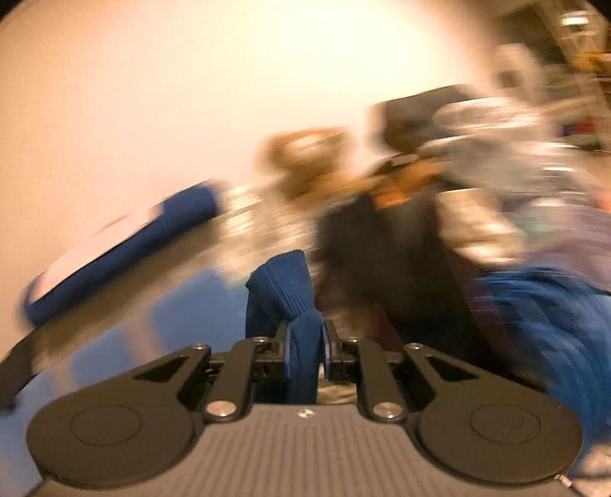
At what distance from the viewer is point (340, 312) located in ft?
1.317

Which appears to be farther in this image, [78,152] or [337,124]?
[337,124]

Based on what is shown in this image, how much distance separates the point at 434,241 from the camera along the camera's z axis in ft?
1.158

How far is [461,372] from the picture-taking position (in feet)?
0.229

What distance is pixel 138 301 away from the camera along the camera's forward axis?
51.1 cm

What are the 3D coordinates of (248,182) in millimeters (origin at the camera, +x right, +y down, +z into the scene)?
(-161, -219, 782)

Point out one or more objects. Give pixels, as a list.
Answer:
- ribbed sleeve cuff (284, 290)

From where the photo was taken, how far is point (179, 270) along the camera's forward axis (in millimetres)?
545

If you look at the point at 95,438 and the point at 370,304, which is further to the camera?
the point at 370,304

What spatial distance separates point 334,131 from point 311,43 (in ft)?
1.502

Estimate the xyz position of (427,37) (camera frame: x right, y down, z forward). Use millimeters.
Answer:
(547, -984, 885)

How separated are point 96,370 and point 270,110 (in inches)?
32.23

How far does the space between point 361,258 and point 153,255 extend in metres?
0.407

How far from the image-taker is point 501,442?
0.122 ft

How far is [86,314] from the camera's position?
0.463 m

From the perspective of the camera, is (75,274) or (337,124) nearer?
(75,274)

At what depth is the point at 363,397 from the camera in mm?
62

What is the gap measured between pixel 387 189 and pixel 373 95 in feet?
1.706
